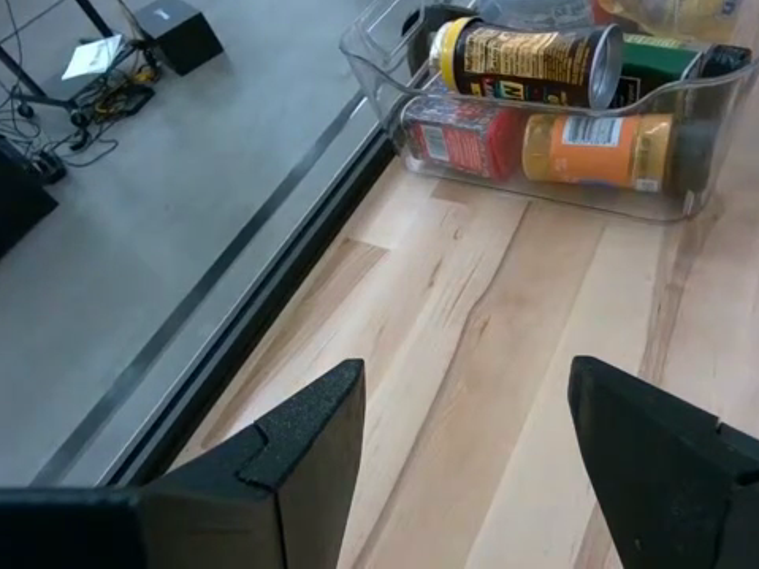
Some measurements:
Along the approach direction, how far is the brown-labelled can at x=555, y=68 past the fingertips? Around 23.2 centimetres.
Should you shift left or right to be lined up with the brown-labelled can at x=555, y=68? Right.
